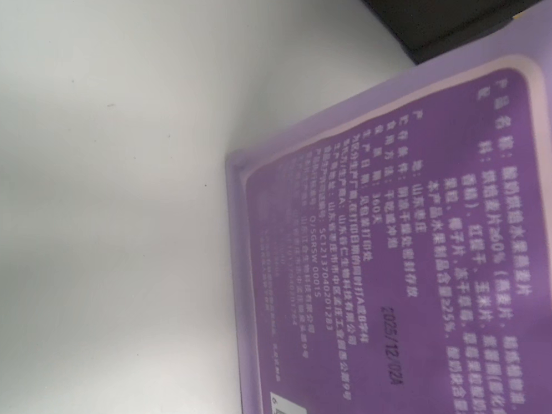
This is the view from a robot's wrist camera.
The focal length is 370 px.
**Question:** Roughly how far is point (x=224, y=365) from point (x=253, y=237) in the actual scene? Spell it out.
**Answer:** Six centimetres

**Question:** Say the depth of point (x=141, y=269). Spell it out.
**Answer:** Fifteen centimetres

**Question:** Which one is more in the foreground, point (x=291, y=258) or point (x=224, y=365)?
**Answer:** Point (x=291, y=258)

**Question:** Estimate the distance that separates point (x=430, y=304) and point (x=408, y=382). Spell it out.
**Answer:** Two centimetres

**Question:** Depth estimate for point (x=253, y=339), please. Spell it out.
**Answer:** Eighteen centimetres

